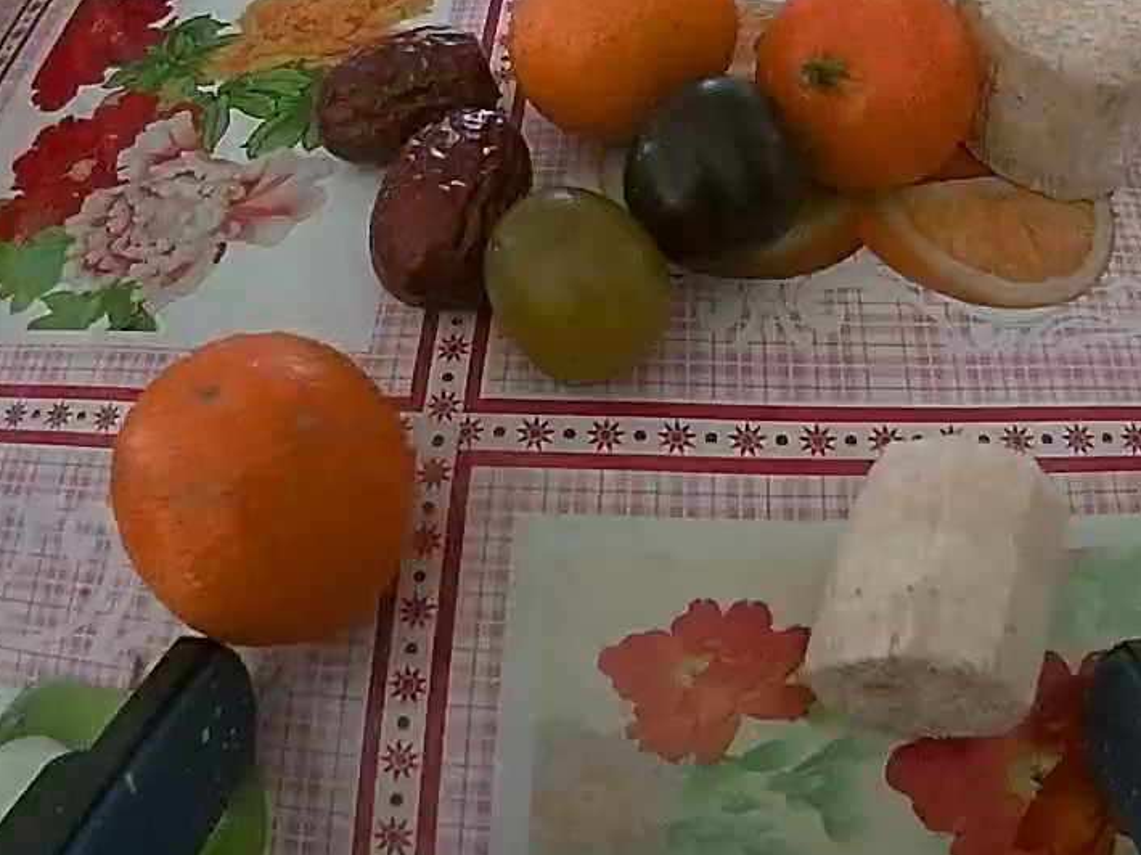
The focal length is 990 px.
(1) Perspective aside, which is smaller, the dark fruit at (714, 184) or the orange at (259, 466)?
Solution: the dark fruit
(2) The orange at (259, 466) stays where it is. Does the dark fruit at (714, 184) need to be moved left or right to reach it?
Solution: left
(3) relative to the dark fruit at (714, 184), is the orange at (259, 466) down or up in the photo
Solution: down
